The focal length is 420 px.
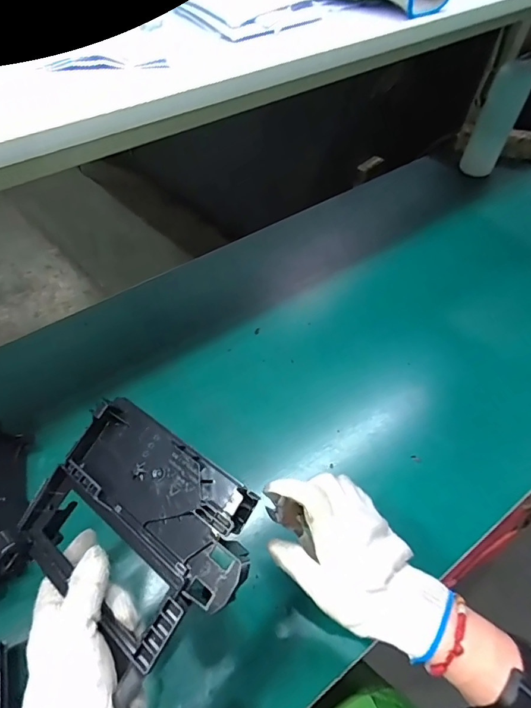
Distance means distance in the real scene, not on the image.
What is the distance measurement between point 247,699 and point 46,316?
1.69 m

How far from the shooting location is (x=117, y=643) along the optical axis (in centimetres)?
30.8

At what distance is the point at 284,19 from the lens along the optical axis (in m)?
0.37

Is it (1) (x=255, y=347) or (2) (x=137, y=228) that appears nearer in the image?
(1) (x=255, y=347)

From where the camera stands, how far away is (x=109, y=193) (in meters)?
2.10

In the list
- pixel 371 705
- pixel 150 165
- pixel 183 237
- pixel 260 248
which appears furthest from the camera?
pixel 183 237

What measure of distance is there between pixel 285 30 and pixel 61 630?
0.52m

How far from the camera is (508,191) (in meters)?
0.89

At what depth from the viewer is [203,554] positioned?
0.32 m

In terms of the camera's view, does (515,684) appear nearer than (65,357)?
Yes

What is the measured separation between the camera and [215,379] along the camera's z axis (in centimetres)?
62.2

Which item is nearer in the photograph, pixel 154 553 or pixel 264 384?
pixel 154 553

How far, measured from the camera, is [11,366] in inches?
24.33

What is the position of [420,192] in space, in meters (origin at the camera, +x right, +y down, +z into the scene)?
(0.316, -0.335, 0.856)

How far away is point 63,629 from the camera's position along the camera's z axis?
29.8cm

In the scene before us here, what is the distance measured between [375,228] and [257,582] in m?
0.67

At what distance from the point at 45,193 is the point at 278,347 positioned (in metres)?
1.96

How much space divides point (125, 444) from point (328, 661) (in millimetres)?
303

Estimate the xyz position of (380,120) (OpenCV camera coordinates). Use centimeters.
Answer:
(29.2, -60.2, 105.5)

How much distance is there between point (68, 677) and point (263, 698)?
21.9cm

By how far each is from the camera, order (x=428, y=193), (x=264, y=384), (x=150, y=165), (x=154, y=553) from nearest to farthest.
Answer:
(x=154, y=553) < (x=264, y=384) < (x=428, y=193) < (x=150, y=165)

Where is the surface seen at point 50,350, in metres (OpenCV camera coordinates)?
(-0.339, -0.009, 0.647)

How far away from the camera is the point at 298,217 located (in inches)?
30.90
